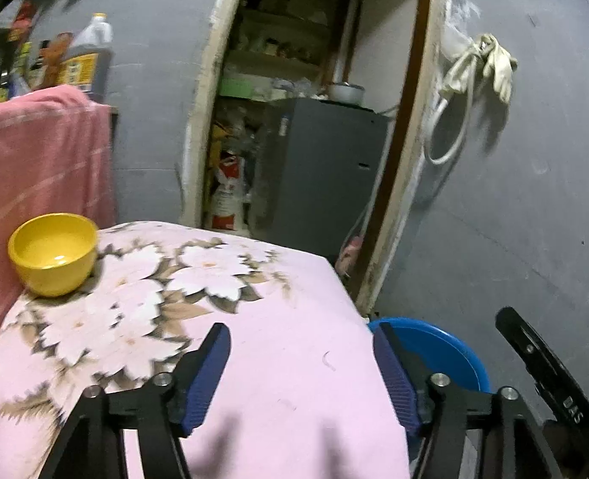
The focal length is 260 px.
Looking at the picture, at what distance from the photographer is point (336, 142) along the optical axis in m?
1.098

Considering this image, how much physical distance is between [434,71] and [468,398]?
0.989m

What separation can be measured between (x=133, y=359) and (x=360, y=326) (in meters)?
0.250

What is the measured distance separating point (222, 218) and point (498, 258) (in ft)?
4.886

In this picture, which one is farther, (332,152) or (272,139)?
(272,139)

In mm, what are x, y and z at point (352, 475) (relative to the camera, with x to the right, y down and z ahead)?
(44, 176, 131)

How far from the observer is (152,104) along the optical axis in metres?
0.532

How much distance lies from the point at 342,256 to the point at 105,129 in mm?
1156

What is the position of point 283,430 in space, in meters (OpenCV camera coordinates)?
(-0.009, 0.145, 0.160)

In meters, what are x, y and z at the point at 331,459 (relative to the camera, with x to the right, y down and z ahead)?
(0.027, 0.165, 0.142)

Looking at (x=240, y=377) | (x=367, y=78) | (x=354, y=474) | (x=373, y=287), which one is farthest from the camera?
(x=367, y=78)

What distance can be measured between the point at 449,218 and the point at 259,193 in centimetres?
97.8

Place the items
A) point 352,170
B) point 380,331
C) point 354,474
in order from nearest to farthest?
point 380,331
point 354,474
point 352,170

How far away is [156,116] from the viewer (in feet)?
1.809

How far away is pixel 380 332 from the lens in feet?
0.332

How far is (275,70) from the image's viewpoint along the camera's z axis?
1.682 metres

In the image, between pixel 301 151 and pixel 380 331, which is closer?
pixel 380 331

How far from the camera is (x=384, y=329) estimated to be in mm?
101

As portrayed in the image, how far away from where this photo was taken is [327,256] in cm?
136.5

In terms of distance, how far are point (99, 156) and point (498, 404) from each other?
2.143 feet

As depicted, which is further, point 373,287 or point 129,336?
point 373,287

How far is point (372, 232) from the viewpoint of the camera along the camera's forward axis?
1.010 metres

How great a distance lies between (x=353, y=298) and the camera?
1.109 m
